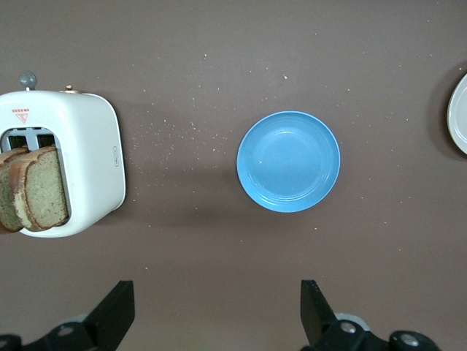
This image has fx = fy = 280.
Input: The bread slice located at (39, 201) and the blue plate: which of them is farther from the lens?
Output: The blue plate.
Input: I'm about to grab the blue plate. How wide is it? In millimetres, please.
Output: 197 millimeters.
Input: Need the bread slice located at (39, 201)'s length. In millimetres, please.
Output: 105 millimeters.
